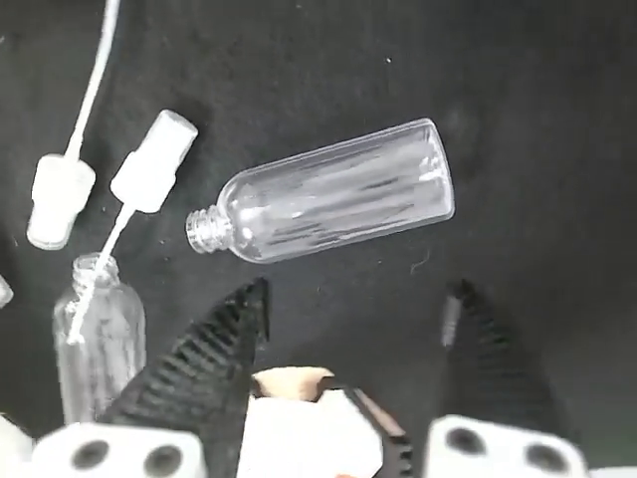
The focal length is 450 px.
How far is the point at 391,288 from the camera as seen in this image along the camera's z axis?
22.9 centimetres

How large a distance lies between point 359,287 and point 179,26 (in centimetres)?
14.3

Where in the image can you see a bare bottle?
[328,194]

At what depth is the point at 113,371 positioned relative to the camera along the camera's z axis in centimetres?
22.9

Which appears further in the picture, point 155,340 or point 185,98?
point 155,340

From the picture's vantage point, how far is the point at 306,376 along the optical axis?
25.7 cm

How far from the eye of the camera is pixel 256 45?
182mm

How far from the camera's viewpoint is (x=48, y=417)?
28.5 cm

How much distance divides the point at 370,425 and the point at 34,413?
210mm

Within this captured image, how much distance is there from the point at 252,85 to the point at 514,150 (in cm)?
11.6

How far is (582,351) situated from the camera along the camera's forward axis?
0.786 ft

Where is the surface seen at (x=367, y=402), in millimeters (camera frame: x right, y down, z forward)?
(31, 97, 259)

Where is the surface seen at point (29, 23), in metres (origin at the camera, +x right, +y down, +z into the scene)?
(-0.114, -0.085, 0.182)

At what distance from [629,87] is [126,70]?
206mm

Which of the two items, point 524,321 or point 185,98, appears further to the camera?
point 524,321

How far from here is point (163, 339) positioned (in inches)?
9.89

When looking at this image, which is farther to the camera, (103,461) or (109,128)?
(109,128)

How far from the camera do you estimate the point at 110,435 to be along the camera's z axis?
3.08 inches
